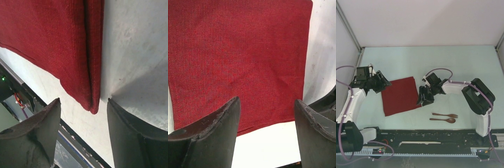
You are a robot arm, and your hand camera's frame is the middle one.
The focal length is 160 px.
Is the arm lined up on the napkin near (x=231, y=55), give or take 2.9 cm?
nope

How far does the TCP still need to travel forward to reach the level of the napkin near (x=231, y=55) in centimeters?
About 11.2 cm.

